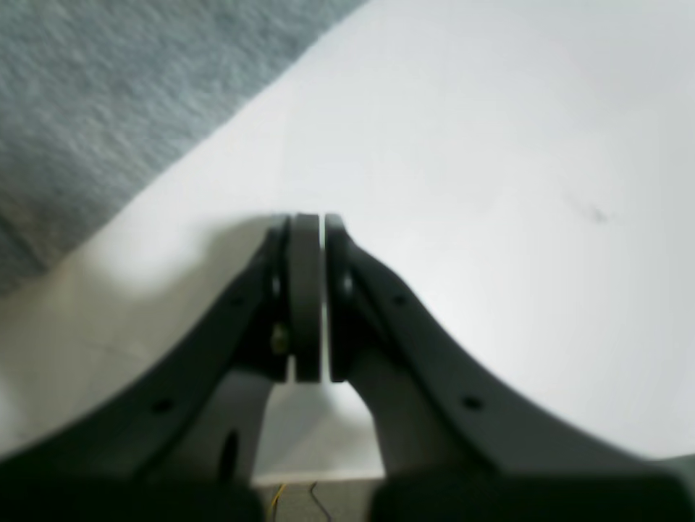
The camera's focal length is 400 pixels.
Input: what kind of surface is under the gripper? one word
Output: Table
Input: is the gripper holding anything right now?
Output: No, there's nothing between the fingers.
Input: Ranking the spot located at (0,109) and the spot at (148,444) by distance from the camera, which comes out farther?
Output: the spot located at (0,109)
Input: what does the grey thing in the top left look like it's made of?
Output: Soft heathered fabric
